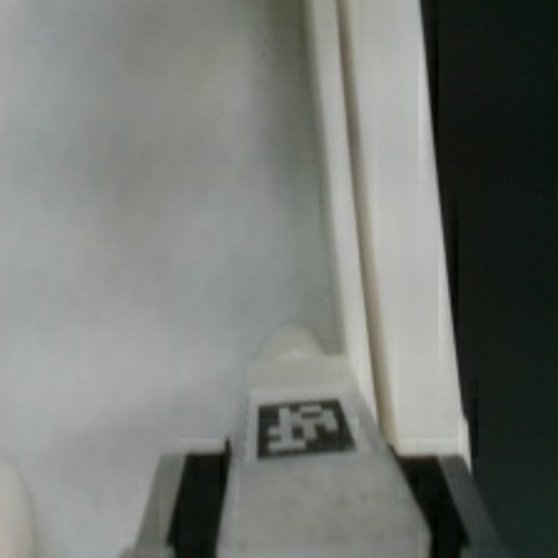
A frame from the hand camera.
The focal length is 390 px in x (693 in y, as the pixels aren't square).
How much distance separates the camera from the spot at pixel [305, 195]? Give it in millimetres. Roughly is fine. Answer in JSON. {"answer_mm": 140}
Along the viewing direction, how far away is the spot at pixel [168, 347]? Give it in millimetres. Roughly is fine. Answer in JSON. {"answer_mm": 142}
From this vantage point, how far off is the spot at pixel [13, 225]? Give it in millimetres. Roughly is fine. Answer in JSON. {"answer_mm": 138}
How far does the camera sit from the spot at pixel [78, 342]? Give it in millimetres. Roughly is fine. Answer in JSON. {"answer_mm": 141}
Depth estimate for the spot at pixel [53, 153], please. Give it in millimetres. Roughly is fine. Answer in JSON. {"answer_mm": 137}
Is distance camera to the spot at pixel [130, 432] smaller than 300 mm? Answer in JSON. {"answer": true}
